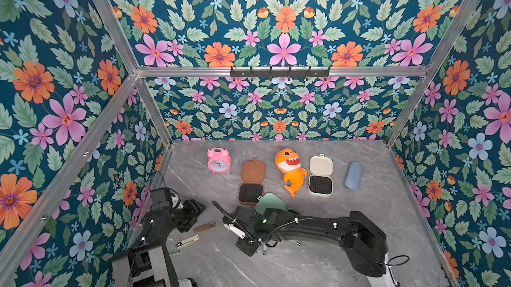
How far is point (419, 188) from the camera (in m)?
1.053
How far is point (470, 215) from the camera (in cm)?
79.3
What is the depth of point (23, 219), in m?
0.532
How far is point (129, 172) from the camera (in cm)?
95.7
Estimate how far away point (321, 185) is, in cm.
104.6
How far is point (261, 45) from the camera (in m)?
0.879
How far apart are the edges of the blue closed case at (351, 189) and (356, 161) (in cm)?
16.2
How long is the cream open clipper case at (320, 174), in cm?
23.0
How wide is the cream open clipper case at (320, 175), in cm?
10.7
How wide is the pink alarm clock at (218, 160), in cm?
10.3
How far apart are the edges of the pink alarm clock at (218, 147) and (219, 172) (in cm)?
13.1
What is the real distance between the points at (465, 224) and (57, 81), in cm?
134.9
